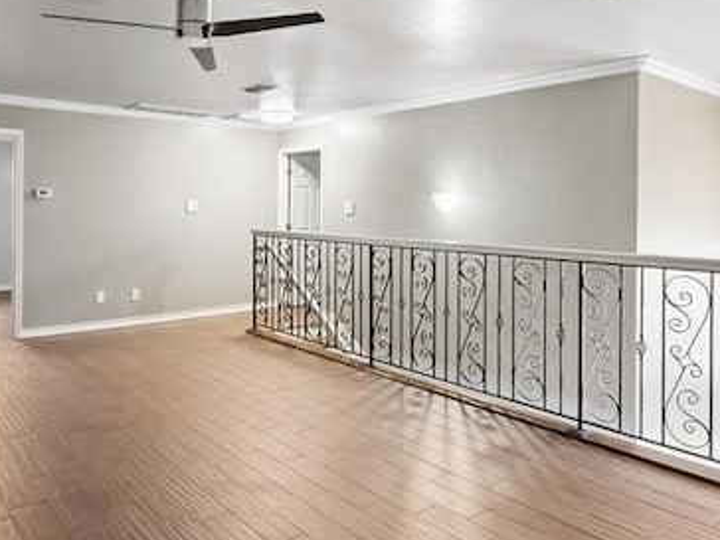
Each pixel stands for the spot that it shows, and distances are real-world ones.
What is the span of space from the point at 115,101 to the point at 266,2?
11.5ft

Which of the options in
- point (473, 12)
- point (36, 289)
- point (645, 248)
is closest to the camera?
point (473, 12)

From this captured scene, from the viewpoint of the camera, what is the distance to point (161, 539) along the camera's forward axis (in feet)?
8.13

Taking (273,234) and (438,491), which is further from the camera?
(273,234)

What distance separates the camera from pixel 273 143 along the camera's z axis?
7.99 meters

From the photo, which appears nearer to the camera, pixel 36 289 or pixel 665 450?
pixel 665 450

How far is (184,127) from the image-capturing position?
276 inches

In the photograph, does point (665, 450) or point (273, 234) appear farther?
point (273, 234)

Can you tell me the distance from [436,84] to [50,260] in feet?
14.3

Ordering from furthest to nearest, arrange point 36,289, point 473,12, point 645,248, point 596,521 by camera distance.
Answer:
point 36,289 > point 645,248 > point 473,12 > point 596,521

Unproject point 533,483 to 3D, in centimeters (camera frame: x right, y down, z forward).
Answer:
(82, 103, 313)

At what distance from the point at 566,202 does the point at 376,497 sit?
10.7 ft

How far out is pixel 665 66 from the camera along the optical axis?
15.8ft

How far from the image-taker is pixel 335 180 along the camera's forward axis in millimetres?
7301

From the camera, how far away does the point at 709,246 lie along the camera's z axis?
576 centimetres

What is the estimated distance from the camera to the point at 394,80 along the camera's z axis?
5.25 metres

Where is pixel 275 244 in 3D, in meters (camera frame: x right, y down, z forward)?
(-1.06, -0.33, 7.26)

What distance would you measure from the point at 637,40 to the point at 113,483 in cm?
421

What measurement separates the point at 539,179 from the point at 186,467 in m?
3.78

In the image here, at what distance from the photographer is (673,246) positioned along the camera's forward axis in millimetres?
5192

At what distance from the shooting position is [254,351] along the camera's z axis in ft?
18.5

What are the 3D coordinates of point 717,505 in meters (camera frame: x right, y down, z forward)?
(1.59, 1.05, 3.01)

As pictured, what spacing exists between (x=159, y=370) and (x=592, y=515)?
11.2 feet
